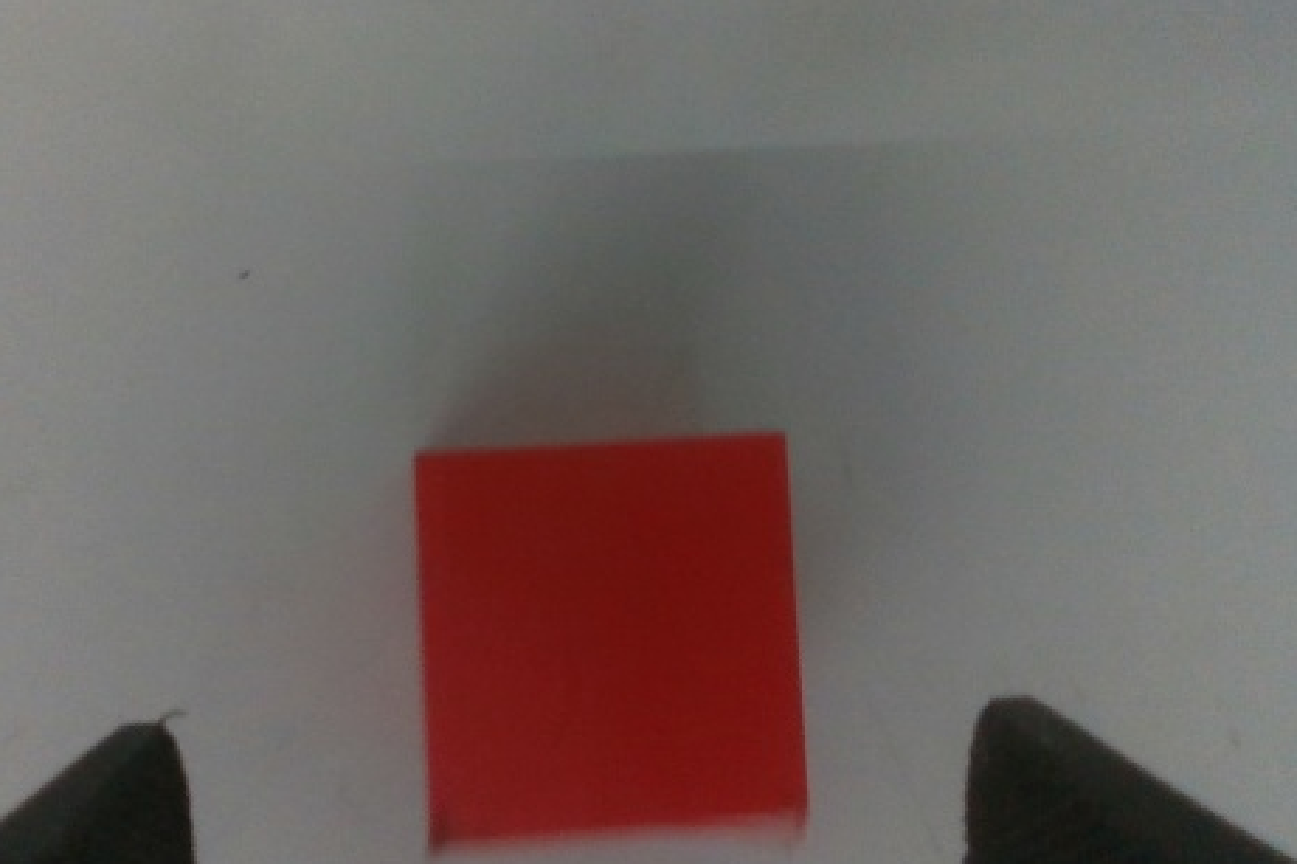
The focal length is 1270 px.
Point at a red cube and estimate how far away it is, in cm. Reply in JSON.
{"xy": [609, 547], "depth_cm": 16.3}
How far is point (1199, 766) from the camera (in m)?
0.23
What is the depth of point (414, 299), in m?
0.22
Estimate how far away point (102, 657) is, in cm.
20.9
